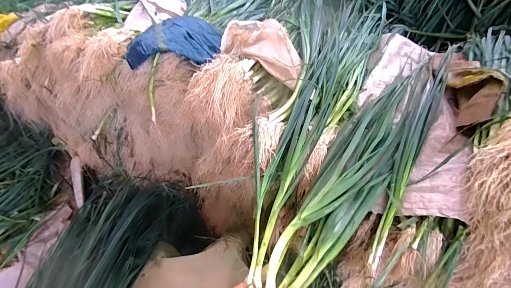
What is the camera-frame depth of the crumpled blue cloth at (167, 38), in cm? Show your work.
Edge pixels: (127, 45), (221, 38)
Actual size parallel to the image plane ≈ 24.8 cm
Size in pixels = √((221 - 127)² + (45 - 38)²) = 94 px
Focal length ≈ 280 px
Distance from the camera = focal length · actual size / size in pixels = 280 · 24.8 / 94 = 73.9 cm
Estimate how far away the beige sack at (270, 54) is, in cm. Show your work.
Edge pixels: (225, 28), (300, 70)
Actual size parallel to the image plane ≈ 20.2 cm
Size in pixels = √((300 - 225)² + (70 - 28)²) = 86 px
Distance from the camera = focal length · actual size / size in pixels = 280 · 20.2 / 86 = 65.8 cm
